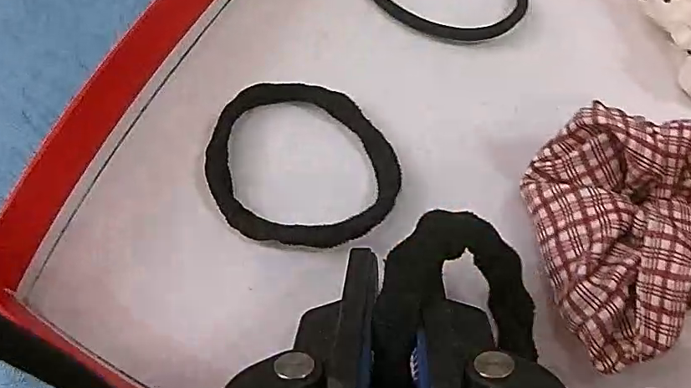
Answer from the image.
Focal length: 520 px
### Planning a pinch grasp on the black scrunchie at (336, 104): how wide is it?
~56mm

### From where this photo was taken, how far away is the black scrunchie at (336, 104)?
~155mm

